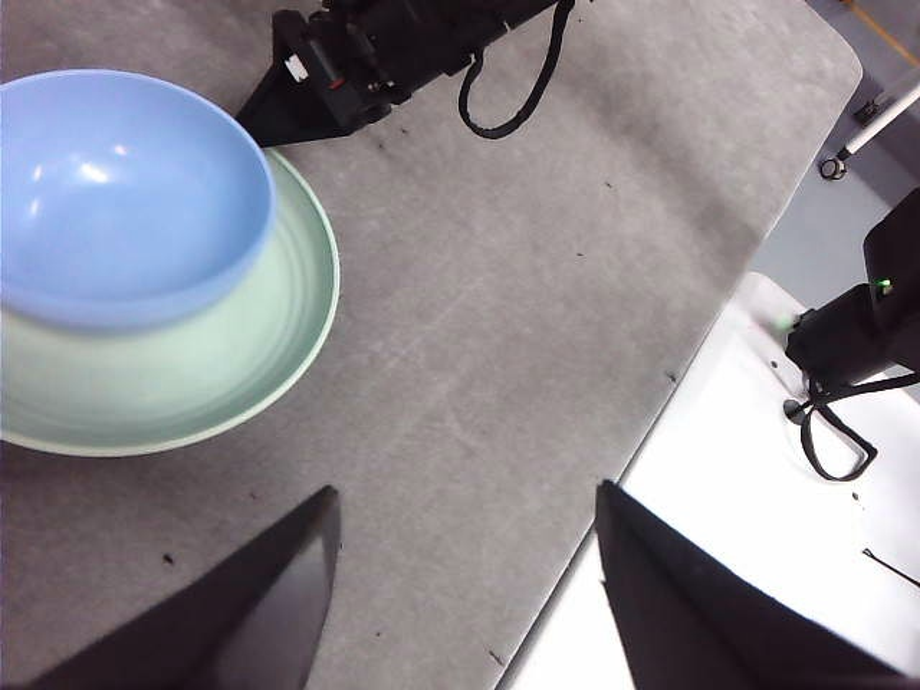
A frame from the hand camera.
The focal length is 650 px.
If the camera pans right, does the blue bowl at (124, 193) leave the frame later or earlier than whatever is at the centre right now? Earlier.
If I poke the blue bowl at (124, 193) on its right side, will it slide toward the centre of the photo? No.
